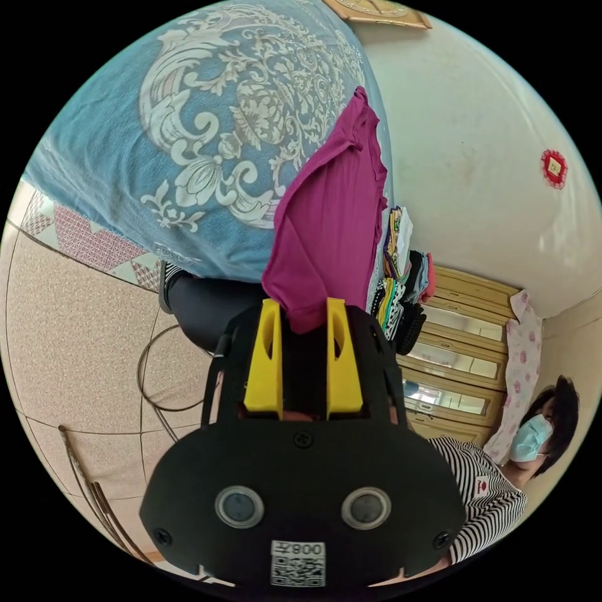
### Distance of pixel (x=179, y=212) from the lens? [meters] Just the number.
0.139

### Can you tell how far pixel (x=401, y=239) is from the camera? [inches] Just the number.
49.3

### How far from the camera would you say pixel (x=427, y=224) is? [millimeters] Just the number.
1515

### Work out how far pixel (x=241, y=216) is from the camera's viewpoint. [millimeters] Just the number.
174

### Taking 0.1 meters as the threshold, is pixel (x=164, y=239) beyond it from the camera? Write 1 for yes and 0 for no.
1

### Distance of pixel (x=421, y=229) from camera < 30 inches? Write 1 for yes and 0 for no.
0

